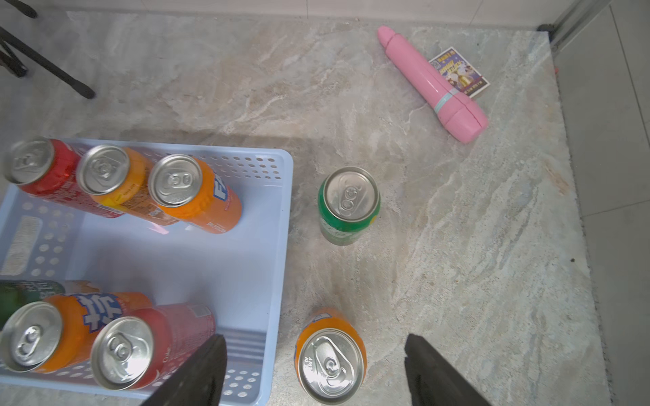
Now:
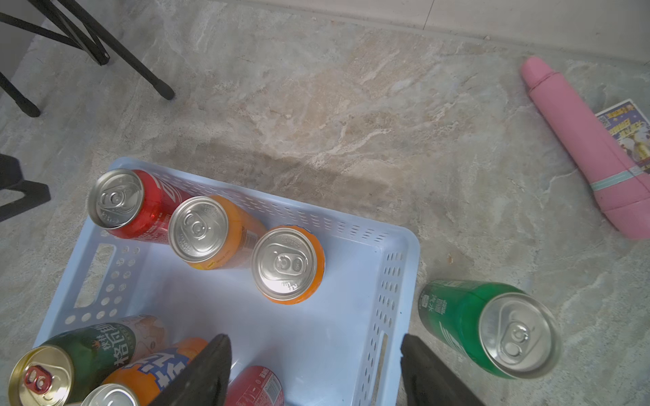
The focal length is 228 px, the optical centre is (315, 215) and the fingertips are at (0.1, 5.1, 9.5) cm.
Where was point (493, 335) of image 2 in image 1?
[334, 198]
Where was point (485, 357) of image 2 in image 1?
[330, 214]
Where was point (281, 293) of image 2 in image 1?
[174, 203]
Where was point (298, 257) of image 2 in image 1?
[187, 173]
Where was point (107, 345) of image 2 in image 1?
[33, 289]
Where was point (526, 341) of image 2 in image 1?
[356, 197]
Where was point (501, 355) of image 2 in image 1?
[340, 210]
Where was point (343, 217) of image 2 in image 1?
[233, 150]
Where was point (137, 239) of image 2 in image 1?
[55, 198]
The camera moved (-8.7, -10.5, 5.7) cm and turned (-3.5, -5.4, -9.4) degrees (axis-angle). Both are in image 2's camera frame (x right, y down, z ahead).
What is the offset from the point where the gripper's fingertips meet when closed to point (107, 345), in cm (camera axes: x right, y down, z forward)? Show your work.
Match in image 1: (33, 289)
Lens distortion: small
With the camera's turn undone = (33, 289) rotated by (3.5, 5.4, 9.4) degrees = (78, 227)
Disparity in y = 227 - 345 = -118 px
Pixels from centre = 227 - 215 = 12 px
Depth = (focal length * move down - pixels from centre * move ahead) / disparity = (228 * (-10.5) - 12 * 5.7) / (-118) = (-2394 - 68.4) / (-118) = -2462.4 / (-118) = 20.9 cm
Right of the camera ≈ -19.0 cm
Down from the camera ≈ 11.2 cm
Offset = (right, down, depth) - fingertips = (-19.0, 11.2, 20.9) - (0.1, 5.1, 9.5) = (-19.1, 6.1, 11.4) cm
Is that point where the fingertips would close? no
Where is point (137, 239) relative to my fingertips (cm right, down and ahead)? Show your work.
Match in image 1: (55, 198)
Lens distortion: small
With the camera's turn undone = (55, 198) rotated by (3.5, 5.4, 9.4) degrees = (104, 149)
Disparity in y = 149 - 239 = -90 px
Pixels from centre = 149 - 215 = -66 px
Depth = (focal length * move down - pixels from centre * move ahead) / disparity = (228 * (-10.5) - (-66) * 5.7) / (-90) = (-2394 - (-376.2)) / (-90) = -2017.8 / (-90) = 22.4 cm
Right of the camera = (x - centre x) * depth / focal length = (137 - 315) * 22.4 / 228 = -17.5 cm
Down from the camera = (y - centre y) * depth / focal length = (239 - 215) * 22.4 / 228 = 2.4 cm
Offset = (right, down, depth) - fingertips = (-17.5, 2.4, 22.4) - (0.1, 5.1, 9.5) = (-17.6, -2.7, 12.9) cm
Is that point where the fingertips would close? no
